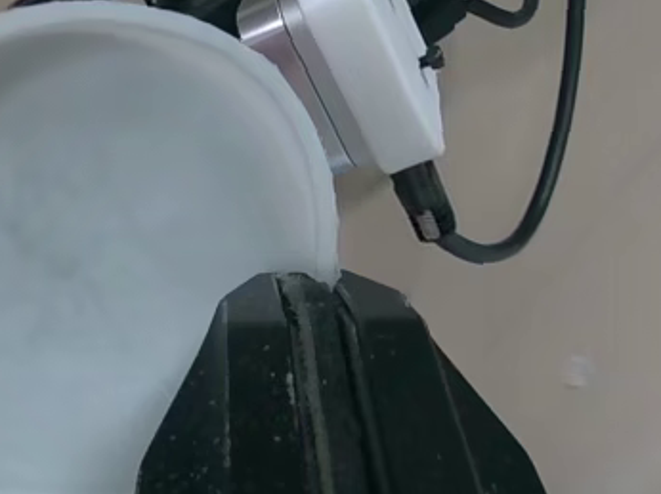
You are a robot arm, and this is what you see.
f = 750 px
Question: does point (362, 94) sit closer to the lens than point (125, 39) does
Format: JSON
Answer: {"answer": false}

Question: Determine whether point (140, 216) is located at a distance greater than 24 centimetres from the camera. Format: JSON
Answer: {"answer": false}

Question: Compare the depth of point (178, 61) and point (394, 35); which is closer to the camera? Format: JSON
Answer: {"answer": "point (178, 61)"}

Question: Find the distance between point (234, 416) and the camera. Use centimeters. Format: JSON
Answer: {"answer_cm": 6.5}

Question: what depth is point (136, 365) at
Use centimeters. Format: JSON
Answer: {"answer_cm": 10.4}

